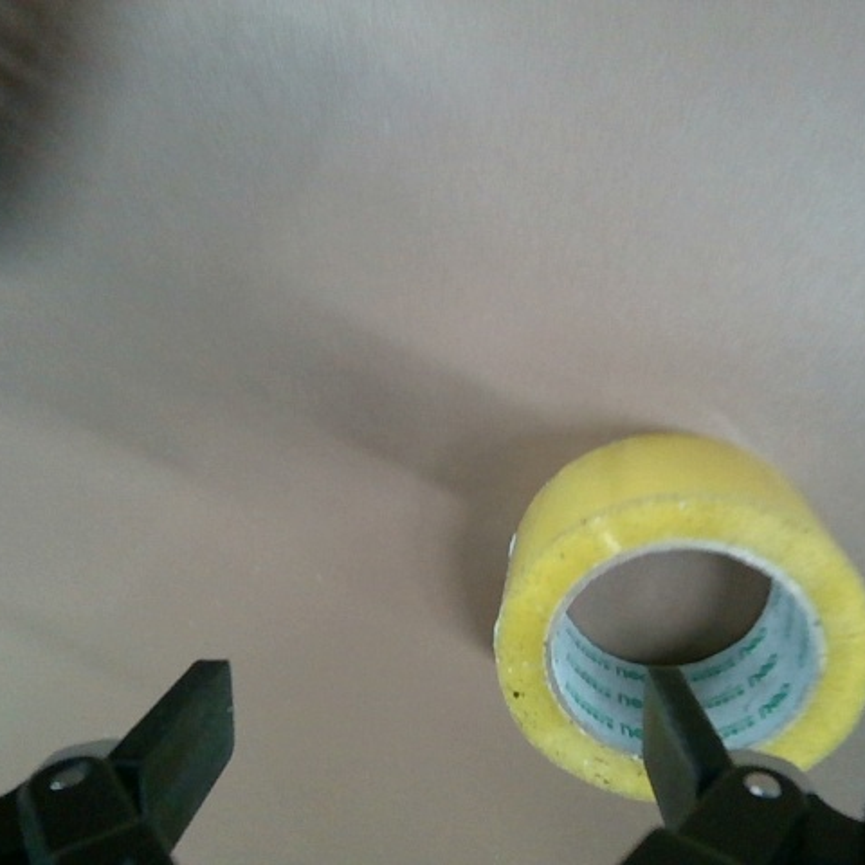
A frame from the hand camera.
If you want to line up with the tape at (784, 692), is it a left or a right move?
Right!

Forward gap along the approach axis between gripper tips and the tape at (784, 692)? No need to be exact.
Roughly 0.05 m ahead of the tips.

